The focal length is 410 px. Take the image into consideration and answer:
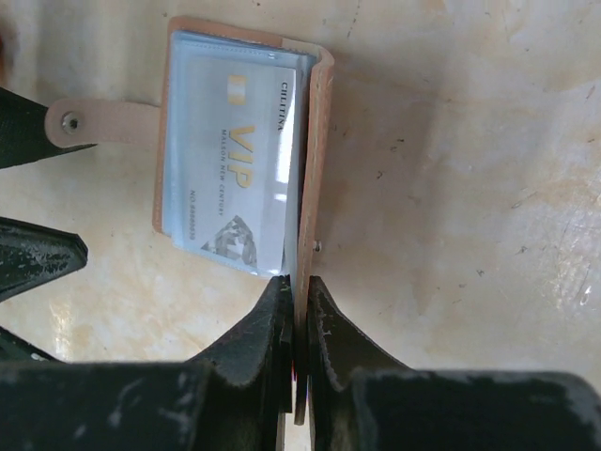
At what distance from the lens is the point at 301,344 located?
0.116 meters

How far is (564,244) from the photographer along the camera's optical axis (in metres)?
0.143

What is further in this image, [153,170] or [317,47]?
[153,170]

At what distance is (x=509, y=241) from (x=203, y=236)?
0.413 feet

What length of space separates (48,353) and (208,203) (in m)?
0.202

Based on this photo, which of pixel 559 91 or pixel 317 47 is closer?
pixel 559 91

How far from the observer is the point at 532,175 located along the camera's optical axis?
0.468ft

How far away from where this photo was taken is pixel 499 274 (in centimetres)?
15.5

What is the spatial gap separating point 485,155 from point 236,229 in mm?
104

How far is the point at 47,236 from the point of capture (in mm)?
143

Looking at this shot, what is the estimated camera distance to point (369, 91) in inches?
6.28

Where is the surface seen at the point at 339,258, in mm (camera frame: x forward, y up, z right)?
(180, -15, 17)

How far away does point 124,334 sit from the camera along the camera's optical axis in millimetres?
248

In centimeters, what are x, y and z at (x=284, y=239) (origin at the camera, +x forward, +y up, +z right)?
(17.1, -0.6, -0.7)

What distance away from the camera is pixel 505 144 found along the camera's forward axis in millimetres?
144

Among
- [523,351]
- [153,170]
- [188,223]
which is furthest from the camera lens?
[153,170]

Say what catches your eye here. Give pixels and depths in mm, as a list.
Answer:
- VIP card (236, 169): 167 mm

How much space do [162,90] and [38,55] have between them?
0.091 m
